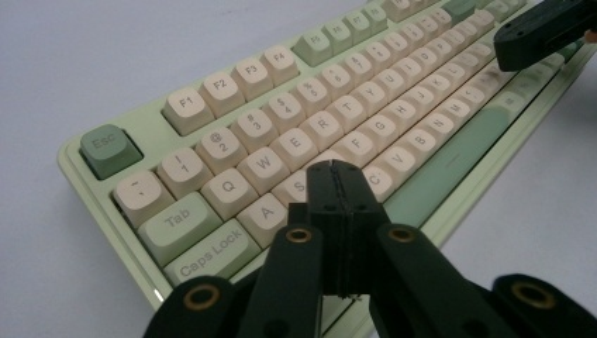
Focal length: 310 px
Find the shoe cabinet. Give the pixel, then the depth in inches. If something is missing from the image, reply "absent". absent
